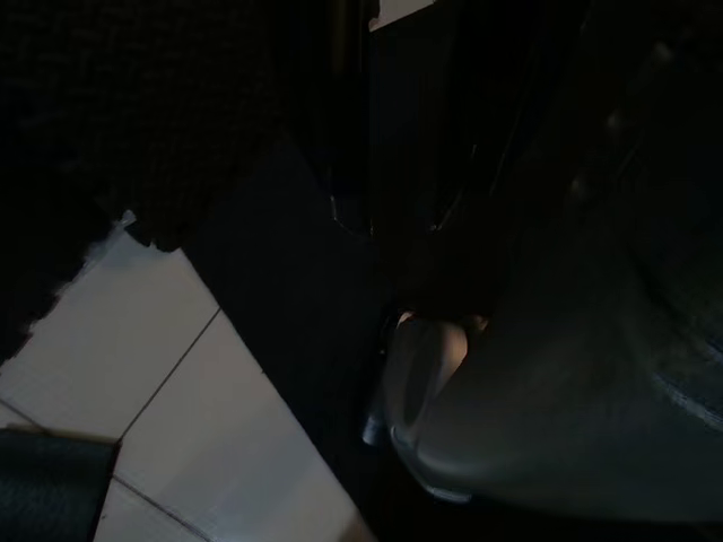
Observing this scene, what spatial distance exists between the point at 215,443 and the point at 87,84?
0.394m

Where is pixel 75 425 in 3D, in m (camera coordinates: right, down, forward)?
(-0.326, 0.166, 0.499)

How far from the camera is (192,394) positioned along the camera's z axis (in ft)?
1.737

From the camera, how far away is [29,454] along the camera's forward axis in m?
0.474

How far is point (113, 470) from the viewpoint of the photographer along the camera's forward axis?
49.2 centimetres

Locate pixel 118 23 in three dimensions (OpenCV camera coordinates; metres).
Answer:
(-0.225, -0.233, 0.405)

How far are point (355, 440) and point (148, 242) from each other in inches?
13.83

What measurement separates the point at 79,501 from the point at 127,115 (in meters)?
0.408

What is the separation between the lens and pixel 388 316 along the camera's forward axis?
2.010 ft

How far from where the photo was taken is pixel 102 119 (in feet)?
1.407

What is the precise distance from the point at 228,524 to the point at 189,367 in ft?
0.600

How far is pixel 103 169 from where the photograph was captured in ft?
1.487

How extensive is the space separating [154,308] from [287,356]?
174 millimetres

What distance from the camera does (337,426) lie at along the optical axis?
553 millimetres

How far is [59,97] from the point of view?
38.6cm

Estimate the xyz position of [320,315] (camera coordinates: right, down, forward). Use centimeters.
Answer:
(-5.8, 5.0, 59.6)

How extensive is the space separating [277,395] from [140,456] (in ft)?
0.540

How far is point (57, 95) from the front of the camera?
38.5 cm
